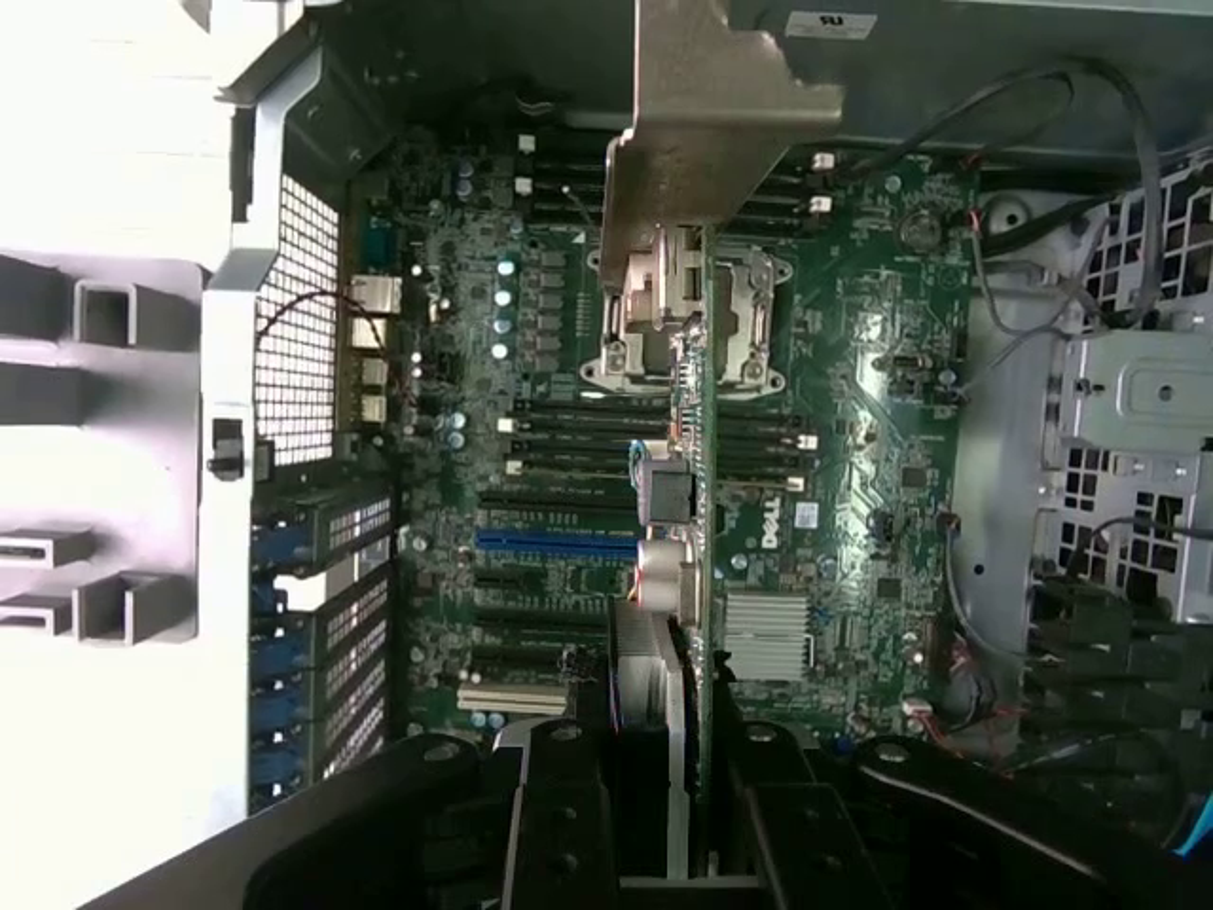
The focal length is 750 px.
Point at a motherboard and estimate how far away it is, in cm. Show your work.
Position in the image: (537, 380)
Edges: (391, 437), (956, 445)
Size in the image = sqrt((956 - 391)^2 + (445 - 437)^2) = 565 px
Actual size ≈ 28.9 cm
Depth = focal length * actual size / size in the image = 750 * 28.9 / 565 = 38.4 cm
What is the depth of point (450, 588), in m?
0.389
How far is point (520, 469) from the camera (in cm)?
36.5
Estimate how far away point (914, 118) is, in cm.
33.8
